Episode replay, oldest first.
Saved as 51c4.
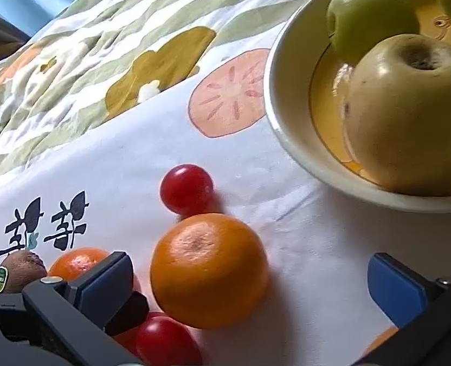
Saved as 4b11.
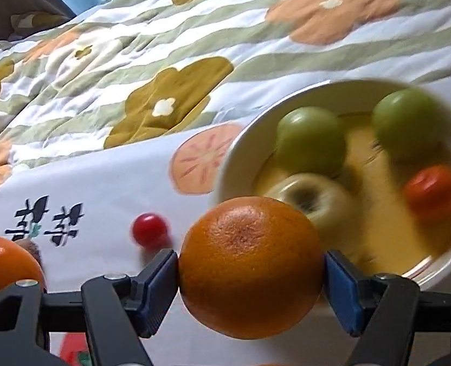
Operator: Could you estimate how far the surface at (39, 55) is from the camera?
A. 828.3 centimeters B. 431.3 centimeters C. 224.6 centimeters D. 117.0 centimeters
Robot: D
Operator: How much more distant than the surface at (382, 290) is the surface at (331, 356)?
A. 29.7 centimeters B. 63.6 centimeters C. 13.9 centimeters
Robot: C
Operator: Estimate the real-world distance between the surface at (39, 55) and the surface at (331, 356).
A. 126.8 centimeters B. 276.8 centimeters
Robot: A
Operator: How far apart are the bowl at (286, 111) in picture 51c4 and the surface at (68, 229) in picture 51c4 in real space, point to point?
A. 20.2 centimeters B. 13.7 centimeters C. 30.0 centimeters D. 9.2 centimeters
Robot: A
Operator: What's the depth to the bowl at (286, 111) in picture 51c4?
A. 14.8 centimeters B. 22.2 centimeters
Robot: B
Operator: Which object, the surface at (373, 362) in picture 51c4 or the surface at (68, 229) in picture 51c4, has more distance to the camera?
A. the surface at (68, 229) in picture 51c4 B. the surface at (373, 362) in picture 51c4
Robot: A
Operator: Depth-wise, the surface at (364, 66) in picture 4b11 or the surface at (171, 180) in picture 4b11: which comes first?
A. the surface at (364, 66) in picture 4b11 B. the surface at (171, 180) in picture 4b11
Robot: B
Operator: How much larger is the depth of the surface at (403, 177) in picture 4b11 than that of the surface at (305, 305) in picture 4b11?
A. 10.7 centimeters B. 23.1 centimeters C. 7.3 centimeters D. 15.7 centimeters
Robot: D
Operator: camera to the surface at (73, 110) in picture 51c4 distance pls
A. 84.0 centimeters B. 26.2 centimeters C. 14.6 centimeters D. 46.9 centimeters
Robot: A
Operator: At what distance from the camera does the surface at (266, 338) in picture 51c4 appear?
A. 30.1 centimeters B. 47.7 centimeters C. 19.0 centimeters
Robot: C
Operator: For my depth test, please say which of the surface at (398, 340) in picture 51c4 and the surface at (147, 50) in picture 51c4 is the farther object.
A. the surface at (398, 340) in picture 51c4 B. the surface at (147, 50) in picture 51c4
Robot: B
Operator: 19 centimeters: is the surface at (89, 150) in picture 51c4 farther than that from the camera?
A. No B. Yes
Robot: B
